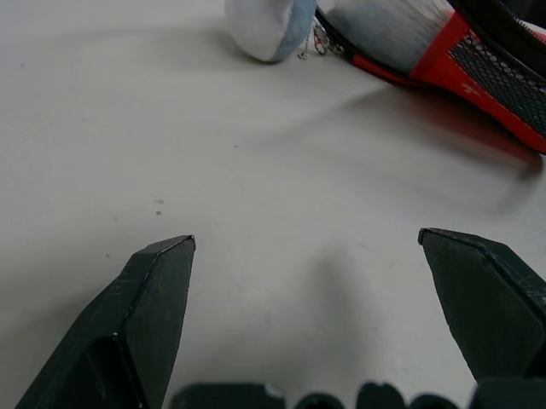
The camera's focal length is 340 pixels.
* **the case at (477, 68) distance from lens:** 19 centimetres
* **depth of point (359, 373):** 11 centimetres
* **real distance point (366, 262) to the case at (477, 68):** 13 centimetres
* **deeper object, point (366, 262) vs point (495, 204):** point (495, 204)
* **range to point (312, 153):** 19 centimetres
* **distance from camera to point (339, 226):** 15 centimetres
* **distance from point (312, 153) to point (339, 226):** 5 centimetres
